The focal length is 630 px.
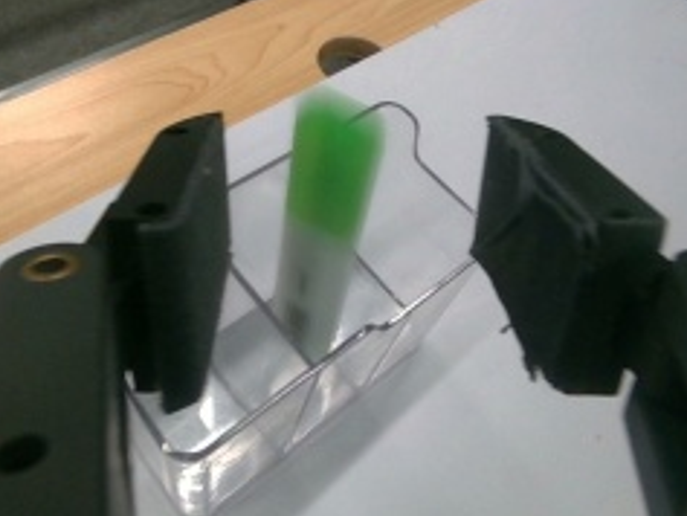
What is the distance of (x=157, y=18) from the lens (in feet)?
4.352

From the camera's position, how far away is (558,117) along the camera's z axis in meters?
0.381

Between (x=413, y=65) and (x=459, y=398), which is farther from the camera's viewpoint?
(x=413, y=65)

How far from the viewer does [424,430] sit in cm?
26.6

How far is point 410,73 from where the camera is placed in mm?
380

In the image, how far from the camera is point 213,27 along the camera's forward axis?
1.320 feet

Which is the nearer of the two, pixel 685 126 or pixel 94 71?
pixel 94 71

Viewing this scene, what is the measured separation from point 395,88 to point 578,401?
199mm

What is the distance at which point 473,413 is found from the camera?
0.274m

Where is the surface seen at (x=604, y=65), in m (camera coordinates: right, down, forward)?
(0.170, -0.127, 0.414)

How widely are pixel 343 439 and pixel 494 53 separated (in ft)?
0.878

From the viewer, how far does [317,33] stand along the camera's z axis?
41.4 centimetres

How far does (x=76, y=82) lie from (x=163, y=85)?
51 millimetres

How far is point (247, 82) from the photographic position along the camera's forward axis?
381 mm

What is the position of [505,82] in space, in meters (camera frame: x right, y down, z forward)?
(0.100, -0.109, 0.389)

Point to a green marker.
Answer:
(323, 227)

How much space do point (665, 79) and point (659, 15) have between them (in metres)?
0.069

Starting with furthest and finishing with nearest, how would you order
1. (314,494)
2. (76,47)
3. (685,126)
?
(76,47), (685,126), (314,494)
